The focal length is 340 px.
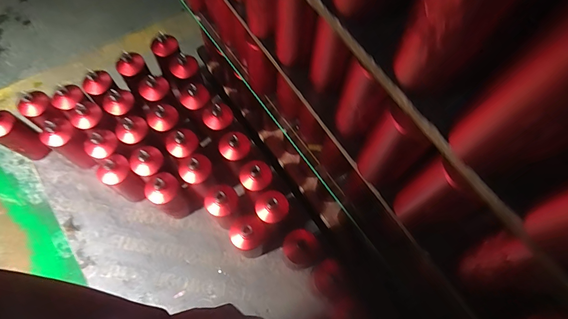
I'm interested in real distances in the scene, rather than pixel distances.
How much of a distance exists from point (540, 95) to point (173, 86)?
41.34 inches

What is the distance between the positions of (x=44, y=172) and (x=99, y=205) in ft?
0.68

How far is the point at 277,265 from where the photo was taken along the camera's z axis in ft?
3.13

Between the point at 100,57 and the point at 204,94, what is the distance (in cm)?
62.5

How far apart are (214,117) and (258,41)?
0.29 meters

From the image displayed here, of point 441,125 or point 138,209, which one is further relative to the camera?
point 138,209

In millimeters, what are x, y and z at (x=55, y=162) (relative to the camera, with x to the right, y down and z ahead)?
(-701, 8, 1036)

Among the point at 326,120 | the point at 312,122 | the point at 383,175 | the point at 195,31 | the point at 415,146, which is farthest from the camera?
the point at 195,31

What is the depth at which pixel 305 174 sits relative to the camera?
1.05 metres

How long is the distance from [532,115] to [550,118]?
13 millimetres

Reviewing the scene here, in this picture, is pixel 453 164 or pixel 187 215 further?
pixel 187 215

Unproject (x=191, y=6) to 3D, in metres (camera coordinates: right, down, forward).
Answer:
(-0.268, -0.446, 0.985)

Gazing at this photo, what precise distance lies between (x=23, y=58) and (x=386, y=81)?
4.882 ft

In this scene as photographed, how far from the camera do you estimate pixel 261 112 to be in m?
1.13

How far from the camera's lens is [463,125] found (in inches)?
12.77

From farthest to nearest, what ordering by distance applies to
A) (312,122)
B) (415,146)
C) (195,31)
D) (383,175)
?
(195,31) → (312,122) → (383,175) → (415,146)

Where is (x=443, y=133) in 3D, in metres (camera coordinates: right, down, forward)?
(0.163, -0.027, 0.346)

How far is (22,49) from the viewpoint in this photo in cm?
130.6

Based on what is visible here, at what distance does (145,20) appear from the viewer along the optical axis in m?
1.71

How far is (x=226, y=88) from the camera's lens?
1.15 metres

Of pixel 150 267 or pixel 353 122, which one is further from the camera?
pixel 150 267

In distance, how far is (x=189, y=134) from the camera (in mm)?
893

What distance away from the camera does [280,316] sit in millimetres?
895
